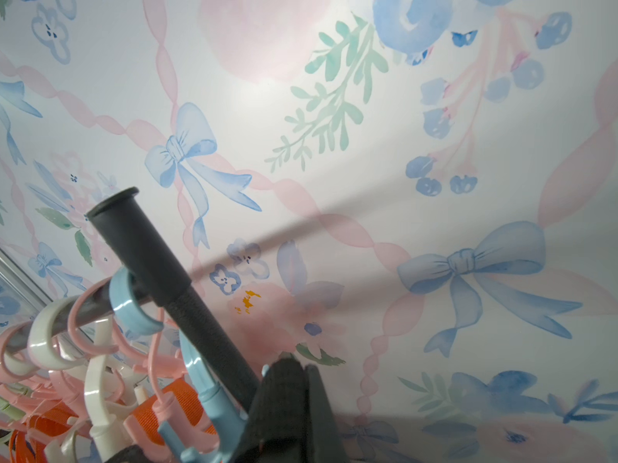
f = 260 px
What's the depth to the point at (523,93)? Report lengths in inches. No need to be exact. Approximately 8 inches
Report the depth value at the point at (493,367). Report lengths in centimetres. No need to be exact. Approximately 34 centimetres
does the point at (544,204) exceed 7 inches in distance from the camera Yes
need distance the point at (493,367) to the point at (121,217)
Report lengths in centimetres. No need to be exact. Approximately 43 centimetres
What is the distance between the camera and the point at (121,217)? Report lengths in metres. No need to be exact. Approximately 0.11 metres
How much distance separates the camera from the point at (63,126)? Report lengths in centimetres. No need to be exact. Approximately 41 centimetres
